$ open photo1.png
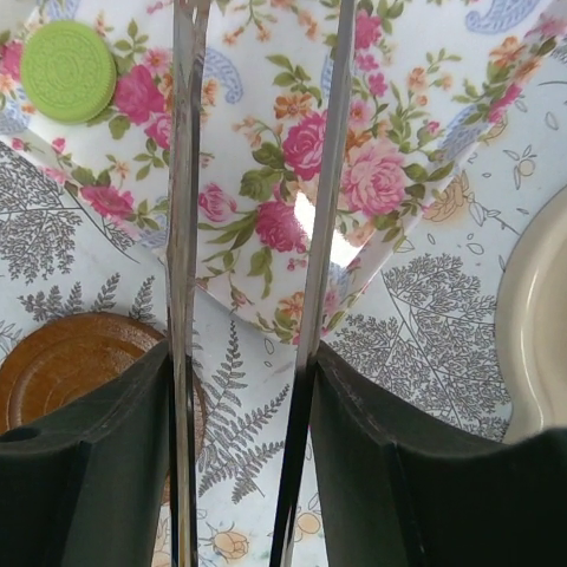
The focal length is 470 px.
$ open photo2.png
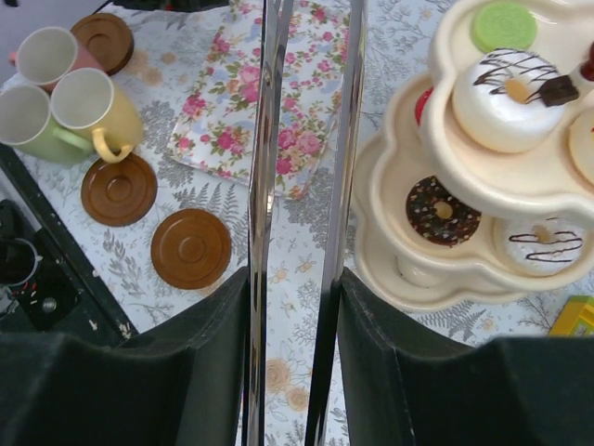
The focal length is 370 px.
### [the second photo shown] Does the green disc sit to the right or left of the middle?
Right.

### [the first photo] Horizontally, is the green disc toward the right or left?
Left.

